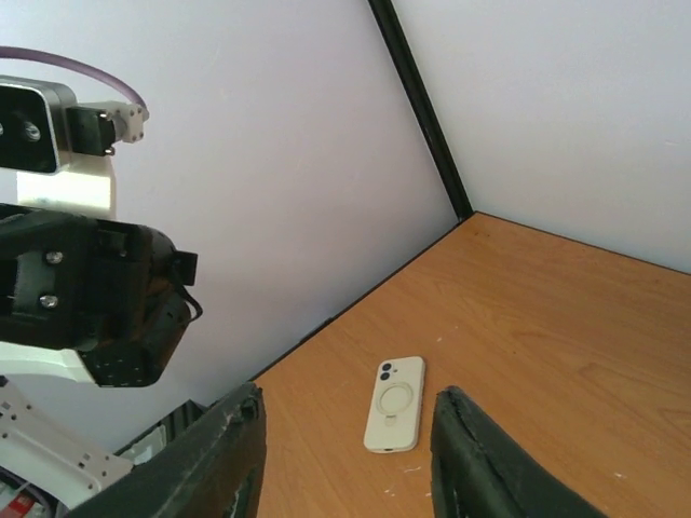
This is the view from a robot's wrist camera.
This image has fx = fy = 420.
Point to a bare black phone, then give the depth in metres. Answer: not in this picture
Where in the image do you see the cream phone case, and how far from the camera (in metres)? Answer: (393, 404), 0.598 m
